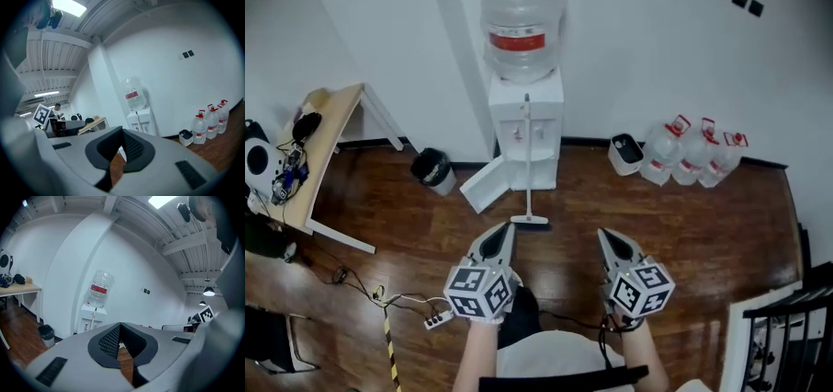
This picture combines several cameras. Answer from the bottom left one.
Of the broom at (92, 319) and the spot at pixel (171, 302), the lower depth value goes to the broom at (92, 319).
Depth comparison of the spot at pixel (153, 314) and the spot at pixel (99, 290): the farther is the spot at pixel (153, 314).
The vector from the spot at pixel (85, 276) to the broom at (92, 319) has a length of 718 millimeters.
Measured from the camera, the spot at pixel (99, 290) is 625 millimeters away.
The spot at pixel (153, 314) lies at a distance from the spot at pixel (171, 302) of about 1227 millimeters.
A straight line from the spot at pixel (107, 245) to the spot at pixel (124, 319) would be 1639 millimeters long.
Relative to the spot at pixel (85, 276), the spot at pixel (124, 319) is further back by 347 millimeters.
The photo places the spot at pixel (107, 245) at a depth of 957 millimeters.
